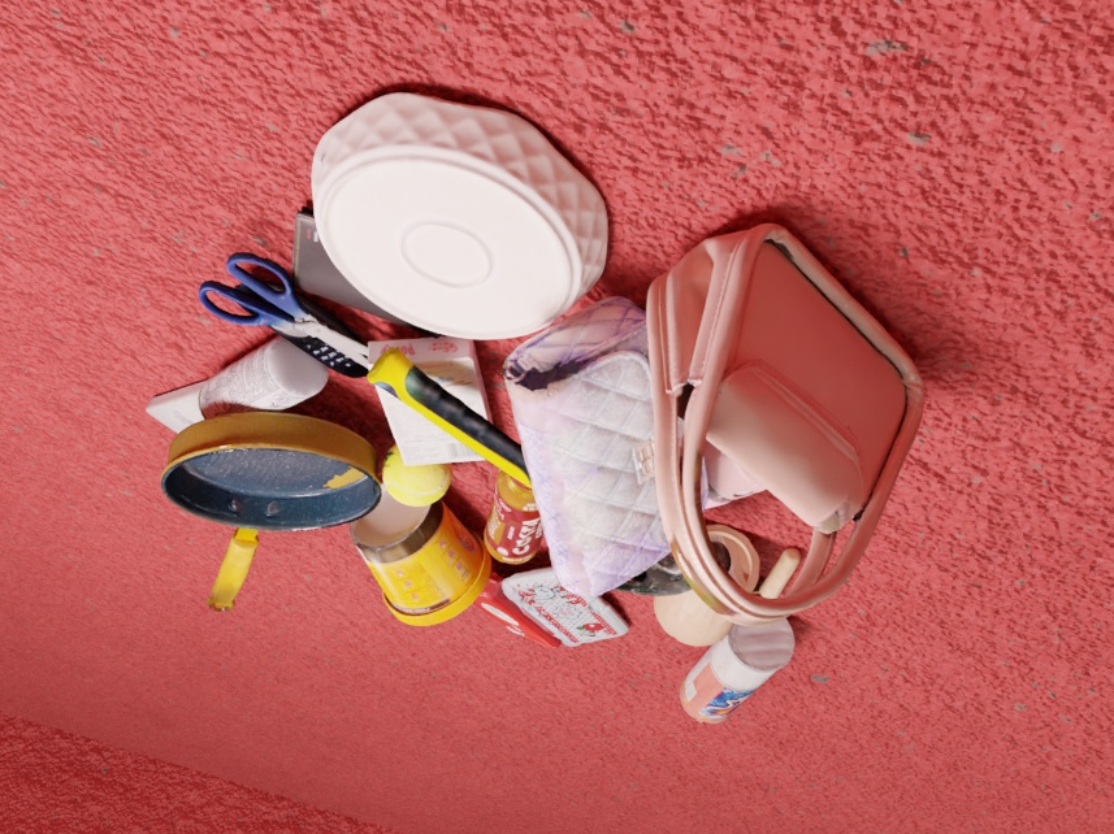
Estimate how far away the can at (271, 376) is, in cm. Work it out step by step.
Endpoints: (204, 416), (316, 360)
Physical span ≈ 11.1 cm
Apparent span = sqrt((316 - 204)^2 + (416 - 360)^2) = 125 px
Focal length ≈ 1190 px
Depth = focal length * physical span / apparent span = 1190 * 11.1 / 125 = 105.7 cm
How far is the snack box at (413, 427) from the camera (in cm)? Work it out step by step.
Endpoints: (428, 338), (428, 464)
Physical span ≈ 10.7 cm
Apparent span = 464 - 338 = 126 px
Depth = focal length * physical span / apparent span = 1190 * 10.7 / 126 = 101.1 cm
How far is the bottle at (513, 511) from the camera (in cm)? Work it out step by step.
Endpoints: (509, 474), (509, 565)
Physical span ≈ 8.4 cm
Apparent span = 565 - 474 = 91 px
Depth = focal length * physical span / apparent span = 1190 * 8.4 / 91 = 109.8 cm
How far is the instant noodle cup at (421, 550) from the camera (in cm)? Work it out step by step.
Endpoints: (381, 497), (473, 604)
Physical span ≈ 14.2 cm
Apparent span = sqrt((473 - 381)^2 + (604 - 497)^2) = 141 px
Depth = focal length * physical span / apparent span = 1190 * 14.2 / 141 = 119.8 cm
